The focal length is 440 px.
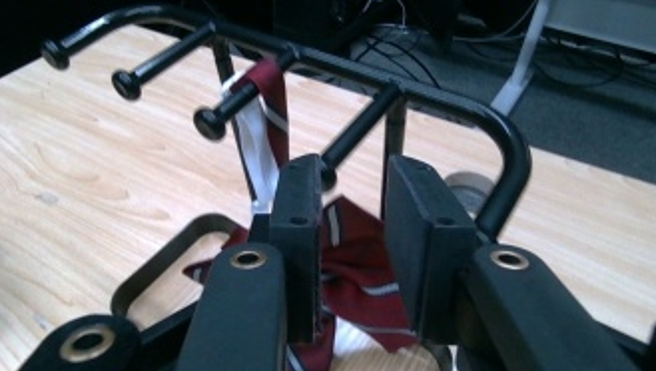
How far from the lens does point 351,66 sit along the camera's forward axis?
15.8cm

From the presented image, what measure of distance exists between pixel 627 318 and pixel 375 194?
7.65 inches

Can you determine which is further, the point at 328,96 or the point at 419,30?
the point at 419,30

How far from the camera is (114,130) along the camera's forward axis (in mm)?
439

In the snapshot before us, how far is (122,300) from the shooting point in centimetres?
28.0

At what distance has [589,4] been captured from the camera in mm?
1313

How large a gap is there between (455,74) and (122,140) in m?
1.46

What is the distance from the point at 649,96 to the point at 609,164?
0.45m

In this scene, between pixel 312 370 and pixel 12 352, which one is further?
pixel 12 352

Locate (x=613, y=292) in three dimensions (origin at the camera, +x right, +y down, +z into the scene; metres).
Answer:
(0.198, 0.074, 0.305)

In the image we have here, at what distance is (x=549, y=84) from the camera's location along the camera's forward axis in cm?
160.5

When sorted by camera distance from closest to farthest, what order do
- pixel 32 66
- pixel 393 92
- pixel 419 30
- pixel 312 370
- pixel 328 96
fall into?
pixel 393 92 < pixel 312 370 < pixel 328 96 < pixel 32 66 < pixel 419 30

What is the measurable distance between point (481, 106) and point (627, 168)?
1429 millimetres

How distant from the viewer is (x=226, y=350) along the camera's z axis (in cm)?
5.2

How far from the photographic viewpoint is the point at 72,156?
41.2 centimetres

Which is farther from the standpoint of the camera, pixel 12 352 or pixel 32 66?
pixel 32 66

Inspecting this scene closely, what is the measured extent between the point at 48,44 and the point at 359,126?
0.14 meters

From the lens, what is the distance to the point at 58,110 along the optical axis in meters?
0.47

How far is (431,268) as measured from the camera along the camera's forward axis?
78mm

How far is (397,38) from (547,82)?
61.8cm

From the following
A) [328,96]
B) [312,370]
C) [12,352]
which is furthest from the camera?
[328,96]

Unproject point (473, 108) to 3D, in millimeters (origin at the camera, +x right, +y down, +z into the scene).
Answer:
(46, -25, 139)

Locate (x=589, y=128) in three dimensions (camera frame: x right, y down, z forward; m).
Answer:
(0.855, -0.187, 1.428)
